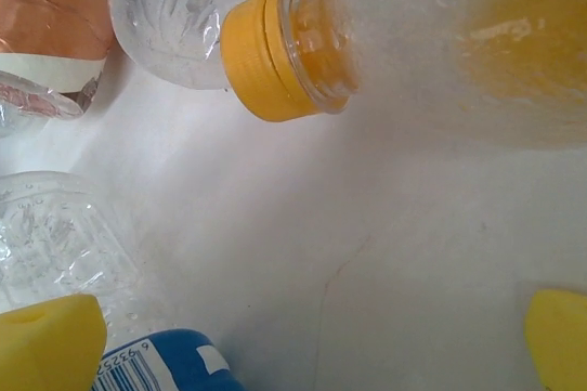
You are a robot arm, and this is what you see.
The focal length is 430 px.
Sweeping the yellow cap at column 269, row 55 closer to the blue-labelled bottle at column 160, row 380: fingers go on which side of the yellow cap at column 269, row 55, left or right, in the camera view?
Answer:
right
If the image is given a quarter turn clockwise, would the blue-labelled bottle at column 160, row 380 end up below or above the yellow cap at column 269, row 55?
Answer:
above
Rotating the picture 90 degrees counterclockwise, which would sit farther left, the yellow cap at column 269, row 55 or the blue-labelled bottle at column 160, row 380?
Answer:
the yellow cap
